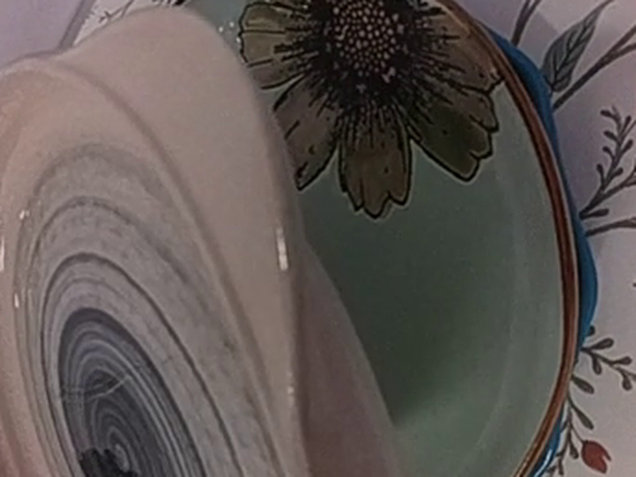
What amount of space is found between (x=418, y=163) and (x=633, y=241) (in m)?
0.06

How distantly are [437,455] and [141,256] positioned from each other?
98 millimetres

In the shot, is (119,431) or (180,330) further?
(119,431)

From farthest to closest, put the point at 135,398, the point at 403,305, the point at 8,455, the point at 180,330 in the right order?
1. the point at 8,455
2. the point at 403,305
3. the point at 135,398
4. the point at 180,330

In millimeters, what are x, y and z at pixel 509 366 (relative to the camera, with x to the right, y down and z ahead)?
(47, 31, 147)

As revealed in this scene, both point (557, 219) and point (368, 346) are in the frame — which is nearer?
point (557, 219)

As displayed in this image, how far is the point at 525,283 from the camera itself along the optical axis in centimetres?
14.3

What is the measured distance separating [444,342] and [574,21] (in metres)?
0.10

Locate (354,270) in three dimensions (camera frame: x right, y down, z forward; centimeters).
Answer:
(1.1, 1.0, 18.8)

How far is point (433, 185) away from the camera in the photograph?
6.54 inches

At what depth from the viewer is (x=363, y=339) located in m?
0.19

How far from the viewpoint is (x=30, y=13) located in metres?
0.34

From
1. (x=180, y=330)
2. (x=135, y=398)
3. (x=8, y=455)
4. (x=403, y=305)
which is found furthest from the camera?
(x=8, y=455)

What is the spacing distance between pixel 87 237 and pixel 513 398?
10.9 cm

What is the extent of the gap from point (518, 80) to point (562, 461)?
110 millimetres

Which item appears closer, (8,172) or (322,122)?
(8,172)

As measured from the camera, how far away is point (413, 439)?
6.88 inches

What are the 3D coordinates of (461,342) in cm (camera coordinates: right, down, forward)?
(3.8, 2.8, 16.3)

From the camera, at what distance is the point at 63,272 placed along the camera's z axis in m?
0.15

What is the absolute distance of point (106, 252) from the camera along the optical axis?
5.41 inches

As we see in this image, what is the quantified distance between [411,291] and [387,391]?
32 millimetres

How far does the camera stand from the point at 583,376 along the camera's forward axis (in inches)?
6.36

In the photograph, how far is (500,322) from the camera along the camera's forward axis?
0.15 m
